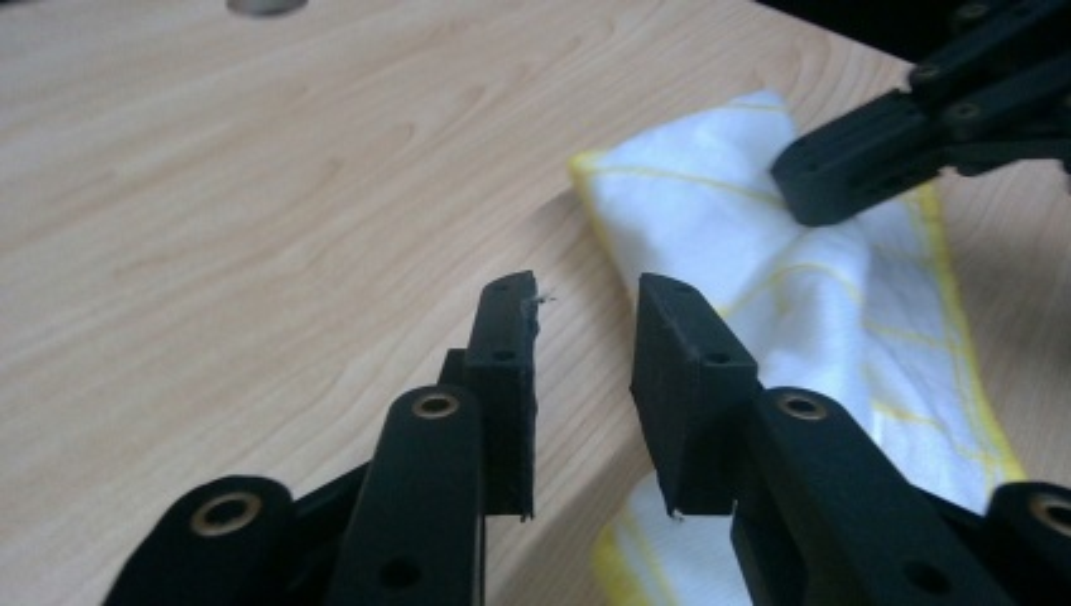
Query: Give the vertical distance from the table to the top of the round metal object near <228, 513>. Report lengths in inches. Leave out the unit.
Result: 3.6
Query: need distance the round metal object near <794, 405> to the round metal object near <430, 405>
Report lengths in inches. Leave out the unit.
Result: 2.2
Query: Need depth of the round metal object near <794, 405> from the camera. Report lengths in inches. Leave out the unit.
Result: 3.3
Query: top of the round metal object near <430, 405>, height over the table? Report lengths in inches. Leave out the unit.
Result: 3.3
